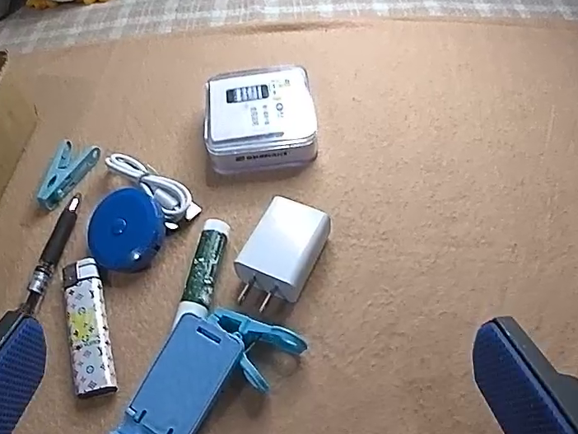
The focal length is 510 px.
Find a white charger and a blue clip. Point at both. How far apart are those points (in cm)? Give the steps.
White charger: pixel (279, 254), depth ≈ 25.8 cm
Blue clip: pixel (64, 169), depth ≈ 33.1 cm
Gap in the image plane ≈ 14.9 cm
Depth gap = 33.1 - 25.8 = 7.3 cm
Distance = sqrt(gap in the image plane^2 + depth gap^2) = sqrt(14.9^2 + 7.3^2) = 16.6 cm
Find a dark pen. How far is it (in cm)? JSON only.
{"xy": [55, 247], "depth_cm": 29.6}
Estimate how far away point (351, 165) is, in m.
0.319
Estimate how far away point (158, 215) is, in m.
0.287
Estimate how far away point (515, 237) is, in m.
0.270
